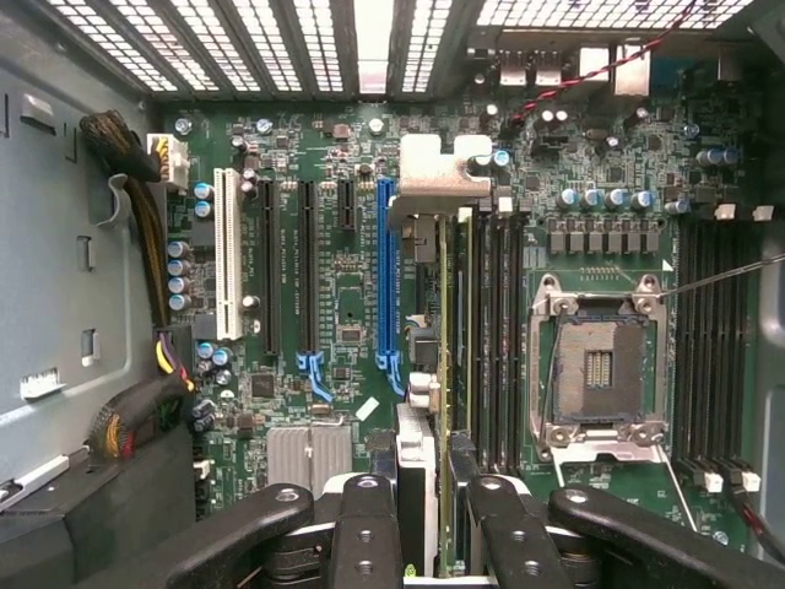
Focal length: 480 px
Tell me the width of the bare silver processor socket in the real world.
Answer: 7.8 centimeters
